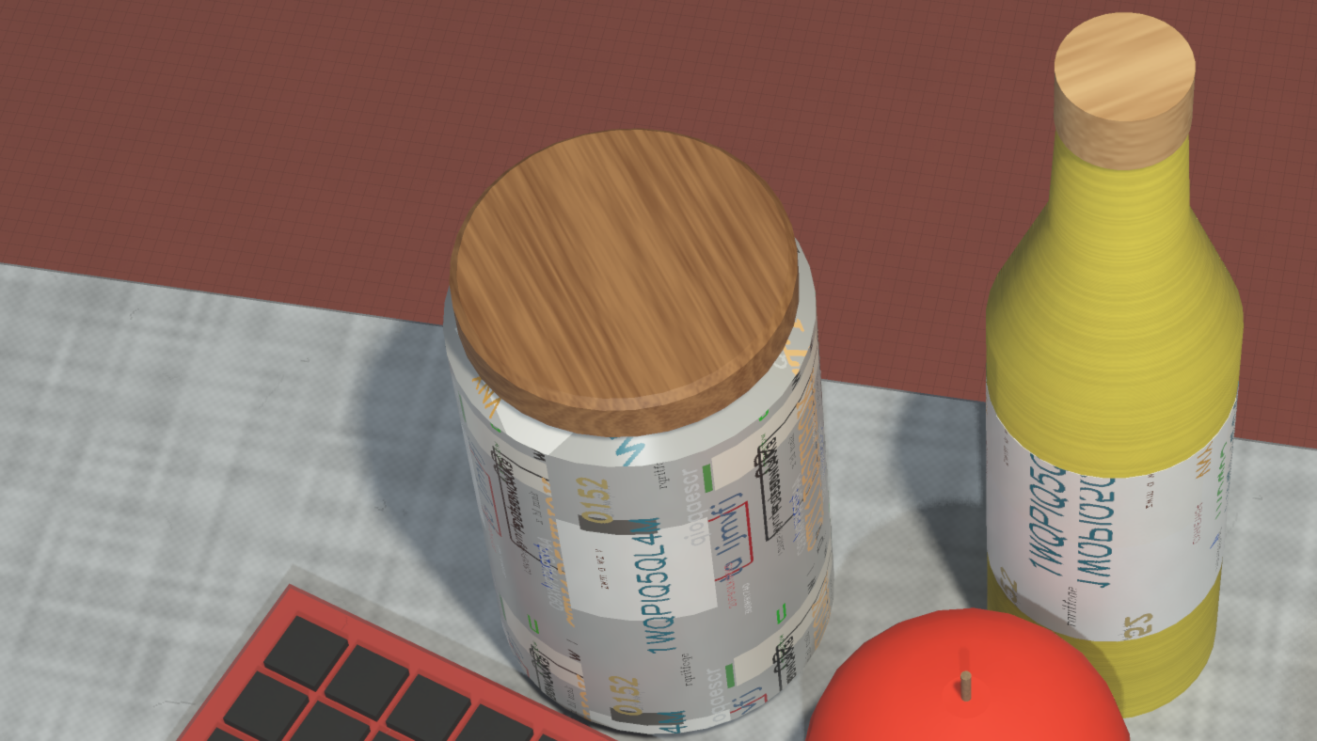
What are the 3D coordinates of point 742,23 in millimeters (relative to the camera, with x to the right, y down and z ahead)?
(48, -199, 2230)

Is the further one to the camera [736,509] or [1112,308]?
[736,509]

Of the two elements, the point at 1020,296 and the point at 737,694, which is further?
the point at 737,694

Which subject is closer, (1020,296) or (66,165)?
(1020,296)

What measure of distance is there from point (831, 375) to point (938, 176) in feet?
0.479

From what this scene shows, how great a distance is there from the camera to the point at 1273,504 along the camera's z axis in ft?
3.404

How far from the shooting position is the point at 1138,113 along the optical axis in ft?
2.703

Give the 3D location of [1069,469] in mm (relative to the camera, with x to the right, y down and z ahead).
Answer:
(96, 23, 911)

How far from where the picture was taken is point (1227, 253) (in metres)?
2.114

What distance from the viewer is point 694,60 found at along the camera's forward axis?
7.276 feet

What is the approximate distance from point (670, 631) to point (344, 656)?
101 mm

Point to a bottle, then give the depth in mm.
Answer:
[1115, 378], 883 mm

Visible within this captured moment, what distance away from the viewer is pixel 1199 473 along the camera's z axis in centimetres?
92.1

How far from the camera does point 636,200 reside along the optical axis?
91.9cm

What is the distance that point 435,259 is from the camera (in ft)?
7.055

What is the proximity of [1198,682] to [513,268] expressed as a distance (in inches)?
8.90

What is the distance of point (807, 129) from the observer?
85.96 inches

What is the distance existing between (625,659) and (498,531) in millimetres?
48
